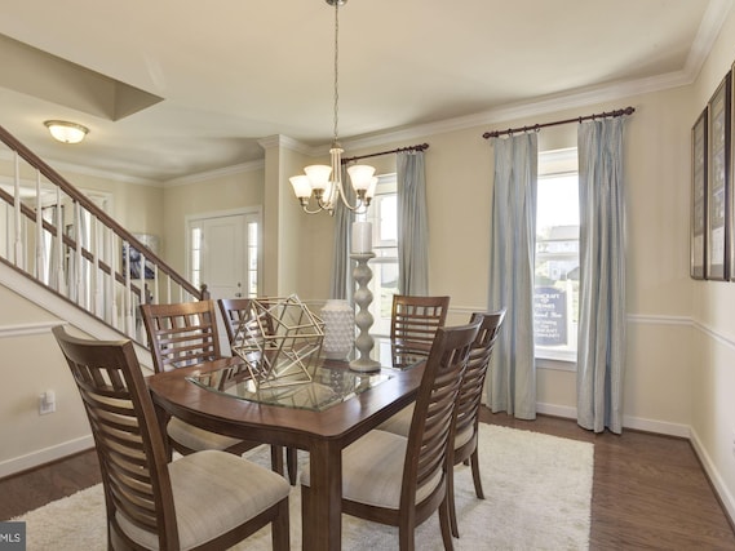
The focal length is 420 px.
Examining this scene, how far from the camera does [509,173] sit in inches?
142

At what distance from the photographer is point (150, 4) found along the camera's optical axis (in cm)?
220

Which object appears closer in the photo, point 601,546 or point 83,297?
point 601,546

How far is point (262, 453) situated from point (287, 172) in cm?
291

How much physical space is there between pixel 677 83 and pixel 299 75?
8.91 feet

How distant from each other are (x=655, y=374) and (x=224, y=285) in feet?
16.3

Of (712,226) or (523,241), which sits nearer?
(712,226)

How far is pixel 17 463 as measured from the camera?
2.42 meters

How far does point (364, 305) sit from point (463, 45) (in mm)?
1827

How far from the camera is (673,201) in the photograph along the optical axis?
314 centimetres

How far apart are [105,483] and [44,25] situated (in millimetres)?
2608

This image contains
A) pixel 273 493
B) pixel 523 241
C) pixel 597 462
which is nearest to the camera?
pixel 273 493

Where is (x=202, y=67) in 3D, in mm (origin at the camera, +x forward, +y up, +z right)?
(2902, 1458, -1162)

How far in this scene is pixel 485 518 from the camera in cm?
206

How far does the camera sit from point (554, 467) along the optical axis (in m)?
2.62

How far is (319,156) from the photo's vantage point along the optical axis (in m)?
4.77

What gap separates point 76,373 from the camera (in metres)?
1.17

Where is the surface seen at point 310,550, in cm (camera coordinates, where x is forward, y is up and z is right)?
(123, -81, -17)

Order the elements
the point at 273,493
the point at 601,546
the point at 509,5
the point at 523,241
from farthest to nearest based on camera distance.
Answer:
1. the point at 523,241
2. the point at 509,5
3. the point at 601,546
4. the point at 273,493

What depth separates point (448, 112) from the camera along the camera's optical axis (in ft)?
12.4

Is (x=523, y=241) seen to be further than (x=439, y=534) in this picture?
Yes

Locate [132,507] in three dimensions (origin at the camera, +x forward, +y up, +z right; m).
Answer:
(1.20, -0.68, -0.69)

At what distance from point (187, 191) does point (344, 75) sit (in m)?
4.08
